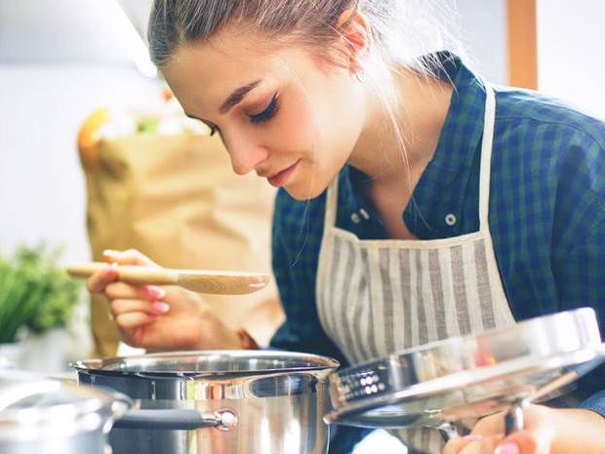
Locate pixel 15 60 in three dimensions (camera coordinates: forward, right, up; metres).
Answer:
(6.78, -2.10, 1.22)

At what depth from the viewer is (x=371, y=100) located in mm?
1117

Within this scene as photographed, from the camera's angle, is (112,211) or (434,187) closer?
(434,187)

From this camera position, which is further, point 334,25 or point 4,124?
point 4,124

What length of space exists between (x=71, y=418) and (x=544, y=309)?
624mm

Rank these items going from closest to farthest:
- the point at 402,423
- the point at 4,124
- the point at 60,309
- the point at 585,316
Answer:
the point at 585,316 → the point at 402,423 → the point at 60,309 → the point at 4,124

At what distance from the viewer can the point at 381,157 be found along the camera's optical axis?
1192mm

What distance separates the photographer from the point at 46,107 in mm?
6885

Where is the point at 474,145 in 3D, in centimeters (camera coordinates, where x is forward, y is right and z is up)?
(110, 20, 10)

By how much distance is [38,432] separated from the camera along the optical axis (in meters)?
0.54

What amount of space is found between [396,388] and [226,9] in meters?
0.51

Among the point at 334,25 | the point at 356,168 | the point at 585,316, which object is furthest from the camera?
the point at 356,168

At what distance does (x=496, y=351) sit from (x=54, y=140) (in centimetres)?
654

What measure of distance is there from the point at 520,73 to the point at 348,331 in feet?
1.42

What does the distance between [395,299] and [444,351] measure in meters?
0.58

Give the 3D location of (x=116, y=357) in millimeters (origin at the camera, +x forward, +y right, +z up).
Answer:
(1010, -203, -143)

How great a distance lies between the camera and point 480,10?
4.50ft

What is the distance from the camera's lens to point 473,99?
3.65 ft

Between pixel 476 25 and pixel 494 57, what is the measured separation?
0.05 meters

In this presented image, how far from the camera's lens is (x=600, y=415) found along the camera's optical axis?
0.84 metres

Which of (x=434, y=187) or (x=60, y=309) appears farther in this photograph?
(x=60, y=309)

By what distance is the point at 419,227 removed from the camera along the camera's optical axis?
45.7 inches

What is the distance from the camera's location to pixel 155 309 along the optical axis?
1242 mm
